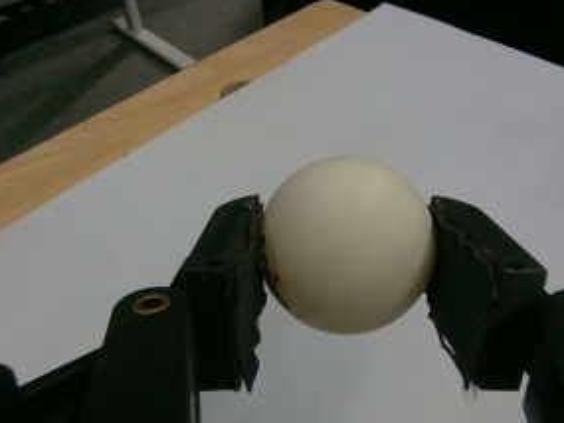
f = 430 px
(1) How far is pixel (68, 323) from me, looking through this camera?
Solution: 27.1 centimeters
(2) Now determine: the white ball at (351, 244) or the wooden strip at (34, 178), which is farther from the camera?
Solution: The wooden strip
(3) dist the white ball at (351, 244) to the wooden strip at (34, 178)?
Solution: 37.8 centimeters
